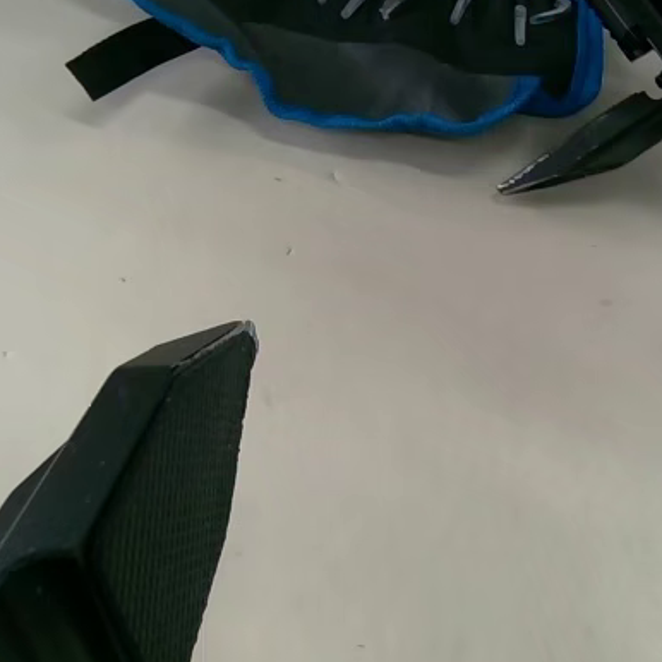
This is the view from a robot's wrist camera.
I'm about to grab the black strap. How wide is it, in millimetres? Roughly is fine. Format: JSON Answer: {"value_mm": 17}
